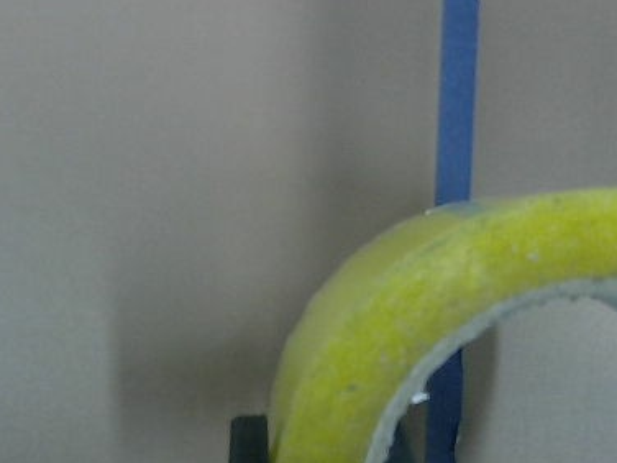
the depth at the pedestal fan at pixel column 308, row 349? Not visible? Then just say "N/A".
N/A

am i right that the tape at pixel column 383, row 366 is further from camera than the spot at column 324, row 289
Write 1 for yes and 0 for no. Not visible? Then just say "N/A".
0.

